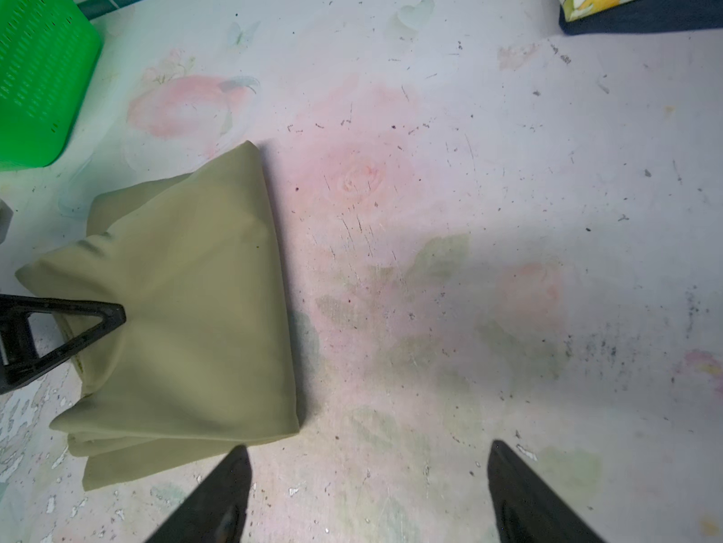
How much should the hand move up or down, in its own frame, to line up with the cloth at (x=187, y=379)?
82 millimetres down
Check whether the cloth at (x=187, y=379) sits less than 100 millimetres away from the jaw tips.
no
